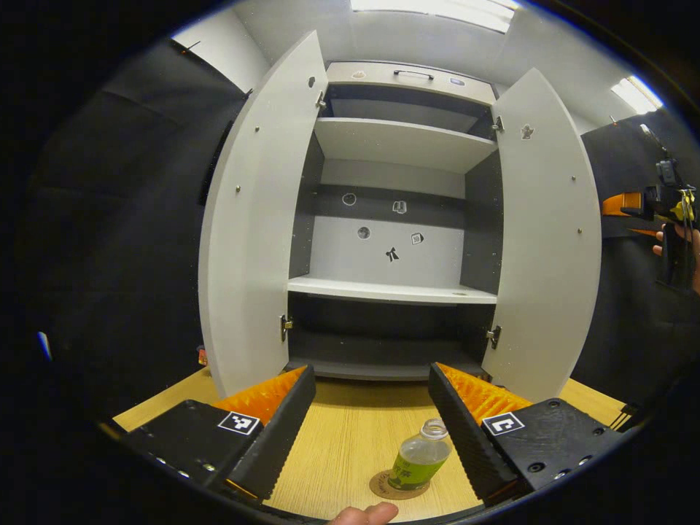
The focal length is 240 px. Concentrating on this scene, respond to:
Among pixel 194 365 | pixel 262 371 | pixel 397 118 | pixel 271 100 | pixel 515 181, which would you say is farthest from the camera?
pixel 194 365

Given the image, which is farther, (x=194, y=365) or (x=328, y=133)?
(x=194, y=365)

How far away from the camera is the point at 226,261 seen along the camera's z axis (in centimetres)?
22.2

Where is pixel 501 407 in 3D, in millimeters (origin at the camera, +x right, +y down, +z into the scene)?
(69, 79, 72)

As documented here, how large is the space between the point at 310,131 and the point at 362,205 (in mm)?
321

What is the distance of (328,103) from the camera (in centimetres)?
52.9

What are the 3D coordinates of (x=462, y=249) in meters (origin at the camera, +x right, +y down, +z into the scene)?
(0.360, -0.048, 0.685)

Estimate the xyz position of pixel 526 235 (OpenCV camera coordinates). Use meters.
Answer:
(0.333, -0.060, 0.349)

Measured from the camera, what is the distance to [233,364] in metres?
0.23

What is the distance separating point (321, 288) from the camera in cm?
44.4

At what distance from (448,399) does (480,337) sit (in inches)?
18.94

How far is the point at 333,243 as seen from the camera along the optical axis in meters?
0.71

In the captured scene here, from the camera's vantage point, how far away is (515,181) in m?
0.38

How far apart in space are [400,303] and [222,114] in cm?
123.5

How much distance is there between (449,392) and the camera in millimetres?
99

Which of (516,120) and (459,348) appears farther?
(459,348)

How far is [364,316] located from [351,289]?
28.3 centimetres

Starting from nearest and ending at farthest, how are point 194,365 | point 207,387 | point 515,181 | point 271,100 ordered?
point 271,100 → point 515,181 → point 207,387 → point 194,365

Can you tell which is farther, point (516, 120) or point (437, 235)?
point (437, 235)

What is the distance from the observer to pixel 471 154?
1.709 feet

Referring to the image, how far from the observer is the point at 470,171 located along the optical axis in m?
0.62

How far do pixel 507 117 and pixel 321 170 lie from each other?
0.56 m

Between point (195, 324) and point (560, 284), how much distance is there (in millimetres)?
1067
